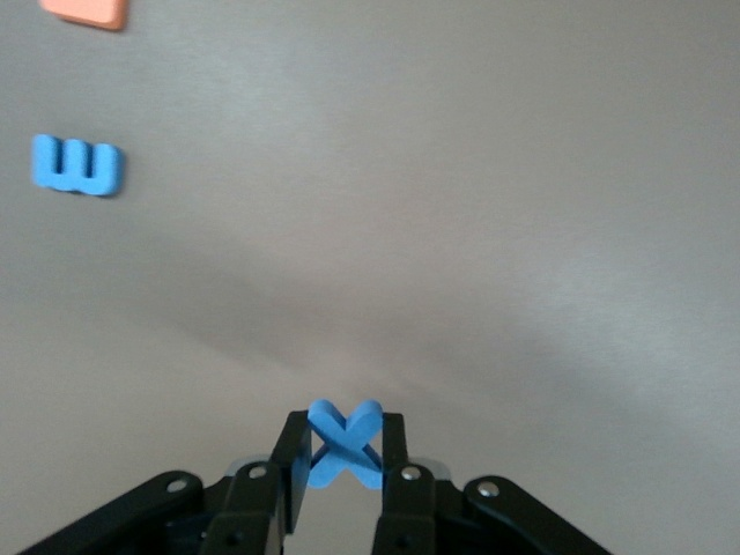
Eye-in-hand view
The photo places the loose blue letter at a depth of 20.5 cm.
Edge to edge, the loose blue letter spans 2.4 cm.
